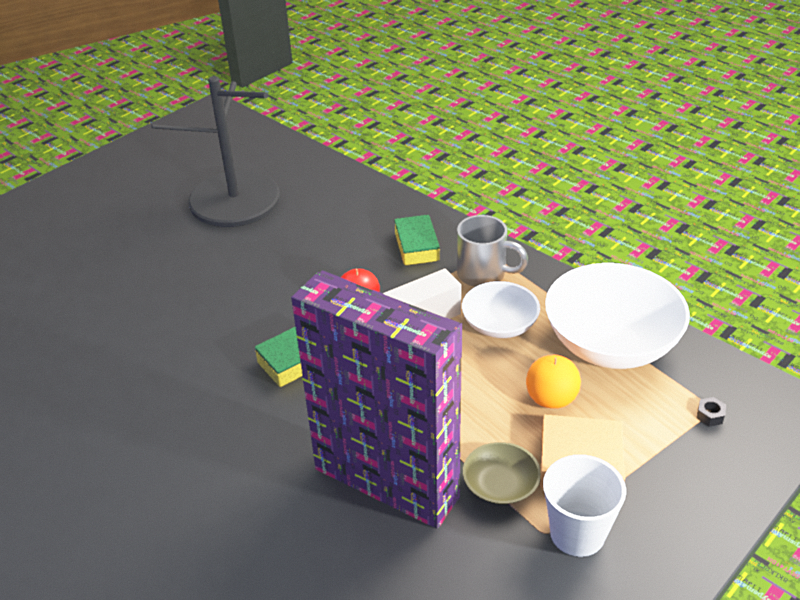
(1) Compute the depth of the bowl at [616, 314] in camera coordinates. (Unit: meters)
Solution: ~1.34 meters.
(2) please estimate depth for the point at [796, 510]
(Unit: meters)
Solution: ~2.19 meters.
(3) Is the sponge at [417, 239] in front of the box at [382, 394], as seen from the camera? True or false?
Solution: False.
